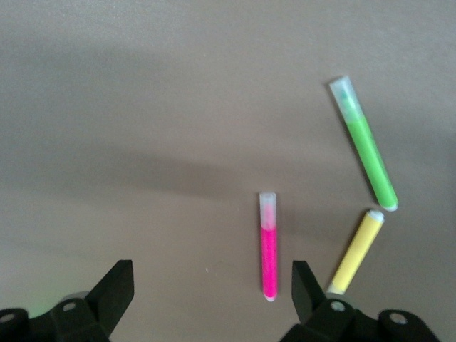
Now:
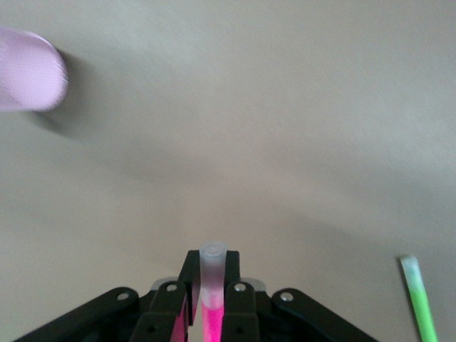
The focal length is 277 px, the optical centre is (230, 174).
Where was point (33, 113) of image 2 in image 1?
out of view
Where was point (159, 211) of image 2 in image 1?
[20, 91]
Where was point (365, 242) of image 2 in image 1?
[282, 74]
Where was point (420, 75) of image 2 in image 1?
out of view
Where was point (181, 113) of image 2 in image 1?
out of view
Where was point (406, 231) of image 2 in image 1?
[331, 44]
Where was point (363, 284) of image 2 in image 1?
[293, 136]
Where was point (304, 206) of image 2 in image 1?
[191, 37]
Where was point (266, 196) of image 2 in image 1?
[139, 35]
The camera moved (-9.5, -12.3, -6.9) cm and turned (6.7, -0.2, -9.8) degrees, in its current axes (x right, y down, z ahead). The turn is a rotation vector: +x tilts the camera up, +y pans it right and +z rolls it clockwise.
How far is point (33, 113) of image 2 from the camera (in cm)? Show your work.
Match in image 1: out of view, so can't triangulate
Depth by eye ≈ 32.3 cm
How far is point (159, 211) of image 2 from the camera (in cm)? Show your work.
Match in image 1: (20, 91)
Lens distortion: small
Without the rotation = (20, 91) rotated by (-6.7, 0.2, 9.8) degrees = (43, 93)
Disparity in y = 93 - 211 = -118 px
Pixels from centre = 93 - 174 = -81 px
Depth = (focal length × move down - pixels from centre × move ahead) / disparity = (277 × (-12.3) - (-81) × (-6.9)) / (-118) = (-3407.1 - 558.9) / (-118) = -3966 / (-118) = 33.6 cm
